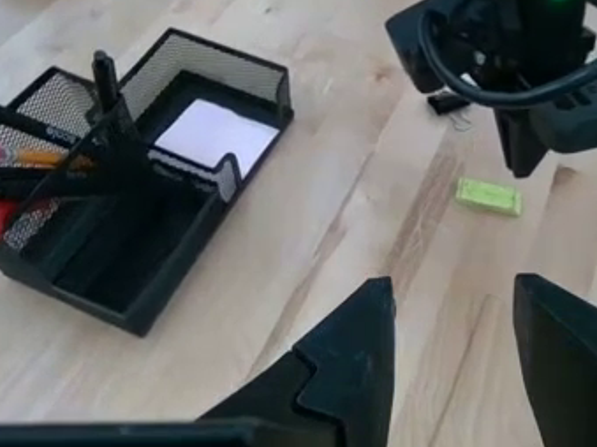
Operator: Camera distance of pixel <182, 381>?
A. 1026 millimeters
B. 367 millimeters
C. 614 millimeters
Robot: B
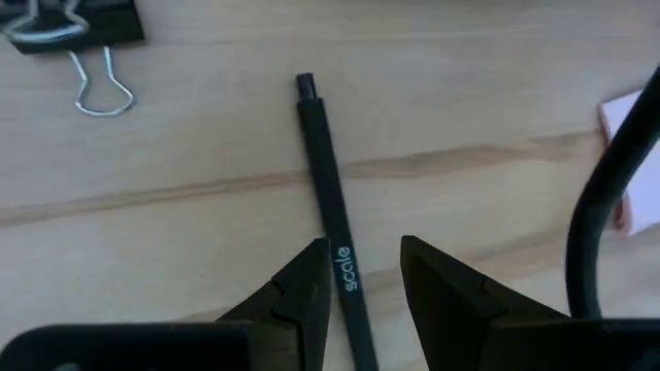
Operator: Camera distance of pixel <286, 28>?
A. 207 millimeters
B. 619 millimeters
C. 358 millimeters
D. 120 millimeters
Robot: D
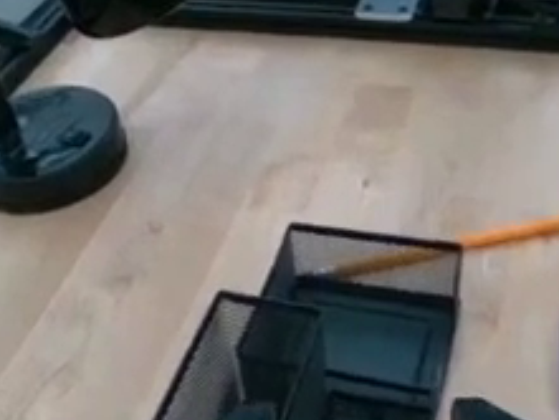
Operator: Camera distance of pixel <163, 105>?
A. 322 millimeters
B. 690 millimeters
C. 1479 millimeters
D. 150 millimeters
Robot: B
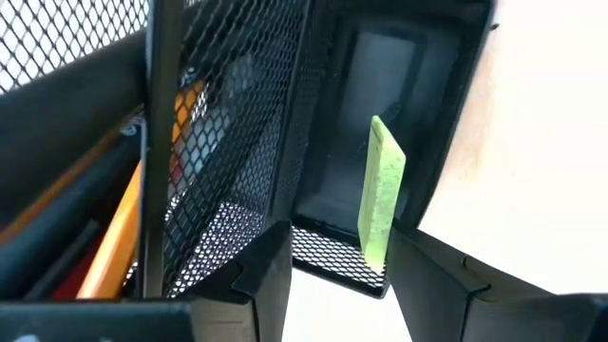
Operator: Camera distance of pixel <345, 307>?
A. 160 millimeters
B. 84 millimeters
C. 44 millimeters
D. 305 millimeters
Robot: A
